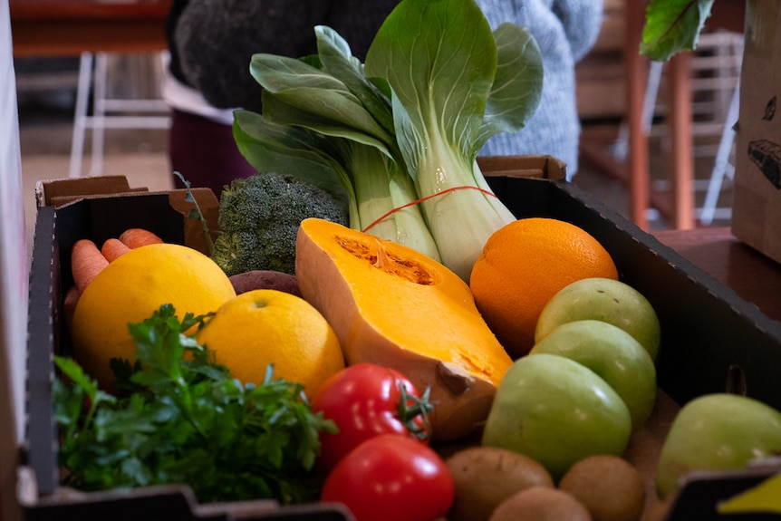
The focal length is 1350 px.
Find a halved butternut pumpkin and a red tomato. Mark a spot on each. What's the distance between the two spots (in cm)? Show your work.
Halved butternut pumpkin: pixel (404, 318), depth ≈ 79.2 cm
Red tomato: pixel (368, 409), depth ≈ 70.3 cm
Gap across the image ≈ 4.8 cm
Depth gap = 79.2 − 70.3 = 8.9 cm
Total distance = √(gap across the image² + depth gap²) = √(4.8² + 8.9²) = 10.1 cm
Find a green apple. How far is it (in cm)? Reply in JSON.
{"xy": [556, 413], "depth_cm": 69.7}
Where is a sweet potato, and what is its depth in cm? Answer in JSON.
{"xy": [265, 282], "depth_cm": 89.6}
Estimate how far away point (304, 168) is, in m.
1.056
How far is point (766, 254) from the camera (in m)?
1.032
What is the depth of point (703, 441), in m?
0.667
